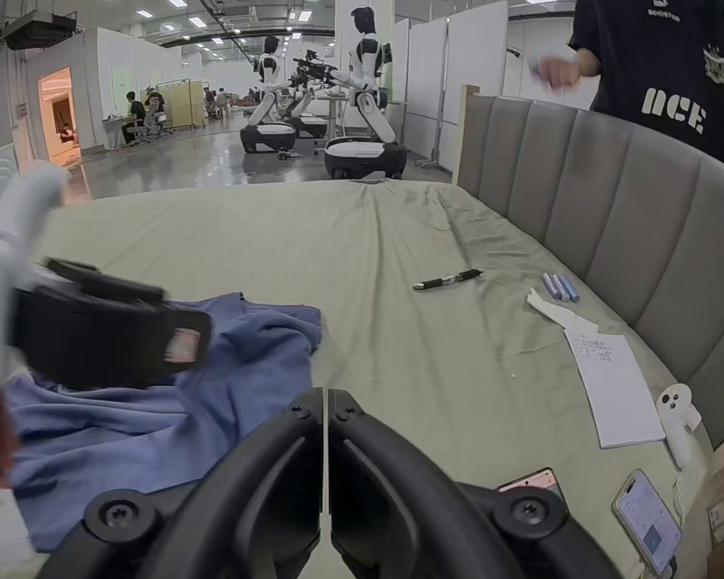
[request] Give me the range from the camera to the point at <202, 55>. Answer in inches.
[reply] 197.8 in
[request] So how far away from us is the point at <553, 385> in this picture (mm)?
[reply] 325 mm
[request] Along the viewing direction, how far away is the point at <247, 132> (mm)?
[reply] 3158 mm
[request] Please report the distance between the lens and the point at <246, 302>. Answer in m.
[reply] 0.405 m
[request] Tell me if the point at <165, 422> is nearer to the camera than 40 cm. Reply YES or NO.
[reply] YES
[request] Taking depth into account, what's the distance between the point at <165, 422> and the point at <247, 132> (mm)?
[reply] 3828 mm
